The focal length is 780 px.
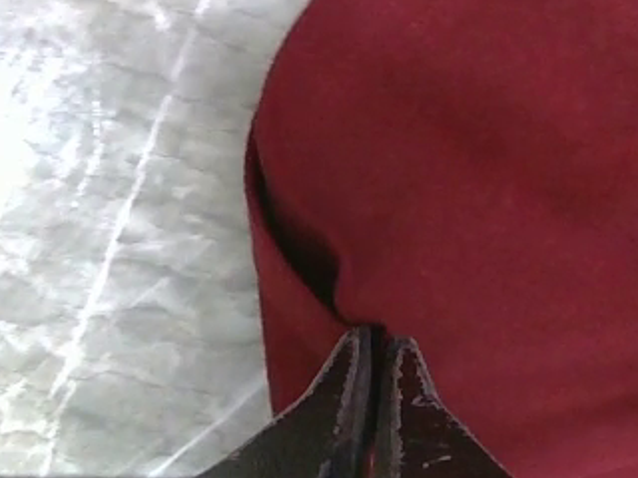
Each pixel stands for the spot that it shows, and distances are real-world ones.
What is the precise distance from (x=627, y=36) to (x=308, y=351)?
10.1cm

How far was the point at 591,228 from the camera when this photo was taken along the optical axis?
180 millimetres

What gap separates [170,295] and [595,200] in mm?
99

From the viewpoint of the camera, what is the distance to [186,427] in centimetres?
18.7

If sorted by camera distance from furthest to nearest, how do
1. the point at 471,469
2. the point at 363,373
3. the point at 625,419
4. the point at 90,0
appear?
1. the point at 625,419
2. the point at 90,0
3. the point at 363,373
4. the point at 471,469

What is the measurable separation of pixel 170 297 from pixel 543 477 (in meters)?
0.107

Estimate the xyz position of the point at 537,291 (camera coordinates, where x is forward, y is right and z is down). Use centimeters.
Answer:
(18.2, 5.2, 1.3)

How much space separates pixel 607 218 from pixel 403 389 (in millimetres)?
93

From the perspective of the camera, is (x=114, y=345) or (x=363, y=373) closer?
(x=363, y=373)

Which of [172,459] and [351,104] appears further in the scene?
[172,459]

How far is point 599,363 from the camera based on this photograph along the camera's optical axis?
7.54 inches

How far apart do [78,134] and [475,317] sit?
3.73 inches

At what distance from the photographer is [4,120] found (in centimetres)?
15.7

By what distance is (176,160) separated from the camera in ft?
0.542

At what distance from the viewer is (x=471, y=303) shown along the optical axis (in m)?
0.181

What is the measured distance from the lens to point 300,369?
17.8 centimetres

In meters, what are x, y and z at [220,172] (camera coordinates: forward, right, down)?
(0.168, -0.020, -0.014)

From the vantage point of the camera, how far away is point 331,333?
17.2 centimetres

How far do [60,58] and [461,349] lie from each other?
106 millimetres

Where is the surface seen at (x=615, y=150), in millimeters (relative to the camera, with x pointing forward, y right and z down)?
(176, 69, -21)

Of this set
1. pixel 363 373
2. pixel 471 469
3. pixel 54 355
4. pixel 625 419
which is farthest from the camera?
pixel 625 419

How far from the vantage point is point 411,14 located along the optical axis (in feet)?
0.530

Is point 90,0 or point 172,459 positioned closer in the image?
point 90,0
